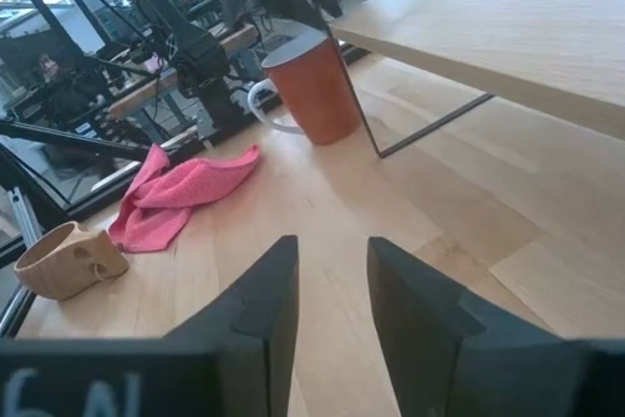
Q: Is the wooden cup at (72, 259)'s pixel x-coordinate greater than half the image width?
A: no
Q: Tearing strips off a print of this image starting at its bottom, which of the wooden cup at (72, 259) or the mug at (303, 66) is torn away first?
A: the wooden cup
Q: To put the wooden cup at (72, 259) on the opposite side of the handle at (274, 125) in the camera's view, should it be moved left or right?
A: right
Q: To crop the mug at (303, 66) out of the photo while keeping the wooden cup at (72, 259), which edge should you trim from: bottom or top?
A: top
